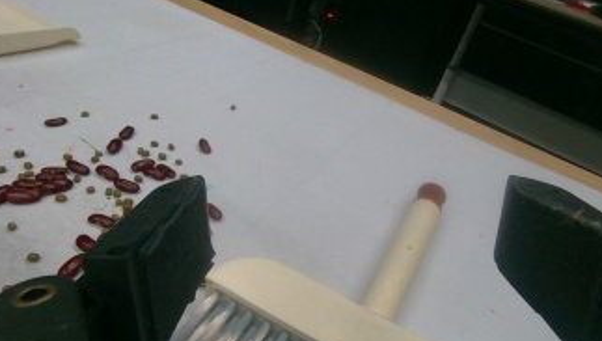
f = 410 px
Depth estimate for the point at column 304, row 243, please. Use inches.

10.1 inches.

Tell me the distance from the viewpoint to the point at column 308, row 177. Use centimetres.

Maybe 31.2 centimetres.

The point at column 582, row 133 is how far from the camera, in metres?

The camera is 1.489 metres from the point at column 582, row 133.

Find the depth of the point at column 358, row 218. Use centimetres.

The depth is 28.7 centimetres.

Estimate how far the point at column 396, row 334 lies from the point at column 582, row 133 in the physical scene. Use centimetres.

They're about 165.4 centimetres apart.

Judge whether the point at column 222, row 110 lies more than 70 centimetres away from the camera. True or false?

False

